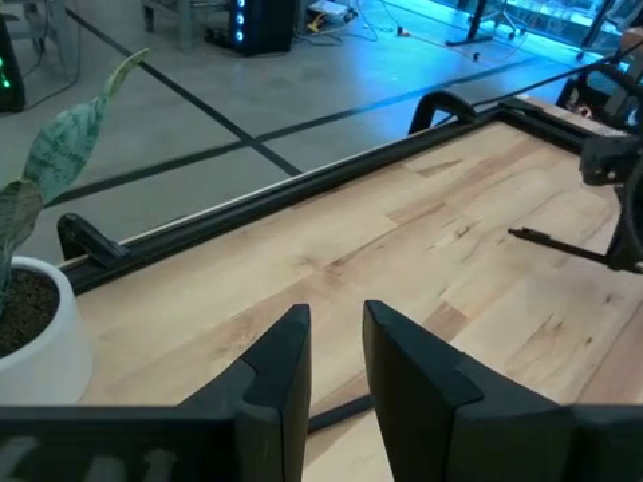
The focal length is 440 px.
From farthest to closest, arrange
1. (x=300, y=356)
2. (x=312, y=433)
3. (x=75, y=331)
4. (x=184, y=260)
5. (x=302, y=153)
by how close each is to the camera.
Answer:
(x=302, y=153) > (x=184, y=260) > (x=312, y=433) > (x=75, y=331) > (x=300, y=356)

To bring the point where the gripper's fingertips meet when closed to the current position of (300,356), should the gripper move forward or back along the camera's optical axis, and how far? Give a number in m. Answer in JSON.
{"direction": "back", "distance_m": 0.034}

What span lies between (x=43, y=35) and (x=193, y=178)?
1.753 m

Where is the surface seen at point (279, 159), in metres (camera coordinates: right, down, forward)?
(-0.220, -0.415, 2.224)

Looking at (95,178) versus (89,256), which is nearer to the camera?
(89,256)

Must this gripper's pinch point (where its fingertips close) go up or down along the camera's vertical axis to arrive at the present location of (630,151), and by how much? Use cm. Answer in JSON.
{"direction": "up", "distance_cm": 9.7}

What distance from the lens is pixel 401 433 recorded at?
0.259 ft

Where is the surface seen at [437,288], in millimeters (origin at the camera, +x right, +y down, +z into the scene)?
(113, 47, 434)

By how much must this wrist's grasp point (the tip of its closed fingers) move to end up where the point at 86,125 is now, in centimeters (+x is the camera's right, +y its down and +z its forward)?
(-12.5, -8.0, 10.7)

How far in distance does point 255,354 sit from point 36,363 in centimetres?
22.7

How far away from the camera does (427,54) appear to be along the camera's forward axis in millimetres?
4075

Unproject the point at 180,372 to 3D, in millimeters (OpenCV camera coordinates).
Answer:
(-106, 98, 316)

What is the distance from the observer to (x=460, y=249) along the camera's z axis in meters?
0.488

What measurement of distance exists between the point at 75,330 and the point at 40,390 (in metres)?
0.041

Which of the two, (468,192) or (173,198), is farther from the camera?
(173,198)

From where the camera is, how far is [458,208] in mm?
552

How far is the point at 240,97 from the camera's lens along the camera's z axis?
2772 mm

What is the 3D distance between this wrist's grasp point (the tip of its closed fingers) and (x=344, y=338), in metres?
0.265

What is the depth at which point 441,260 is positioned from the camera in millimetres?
468

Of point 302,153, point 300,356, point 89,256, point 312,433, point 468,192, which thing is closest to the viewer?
point 300,356

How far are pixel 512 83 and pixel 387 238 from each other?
3.852m

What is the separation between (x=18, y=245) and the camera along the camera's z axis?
22.3cm

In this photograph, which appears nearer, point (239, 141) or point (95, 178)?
point (95, 178)

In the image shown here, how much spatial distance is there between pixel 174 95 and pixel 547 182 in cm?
250.3

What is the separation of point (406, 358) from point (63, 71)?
331.6 centimetres

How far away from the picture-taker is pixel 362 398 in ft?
1.067

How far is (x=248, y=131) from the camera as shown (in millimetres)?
2412
